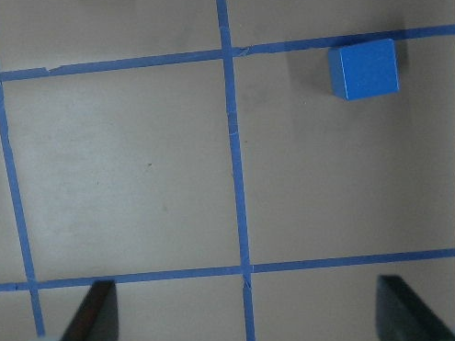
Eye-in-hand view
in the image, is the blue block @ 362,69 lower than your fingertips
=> No.
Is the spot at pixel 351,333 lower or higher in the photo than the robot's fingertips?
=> The spot at pixel 351,333 is lower in the photo.
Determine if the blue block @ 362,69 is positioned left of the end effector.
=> no
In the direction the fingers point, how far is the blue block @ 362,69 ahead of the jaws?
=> The blue block @ 362,69 is 236 millimeters ahead.
